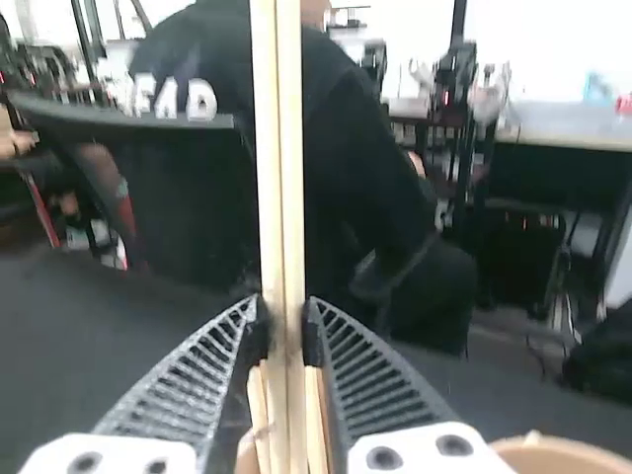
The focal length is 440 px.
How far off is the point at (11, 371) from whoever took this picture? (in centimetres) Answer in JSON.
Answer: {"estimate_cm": 43.6}
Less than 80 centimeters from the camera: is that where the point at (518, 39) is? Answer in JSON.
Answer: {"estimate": false}
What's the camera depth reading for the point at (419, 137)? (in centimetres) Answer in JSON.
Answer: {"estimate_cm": 112.9}
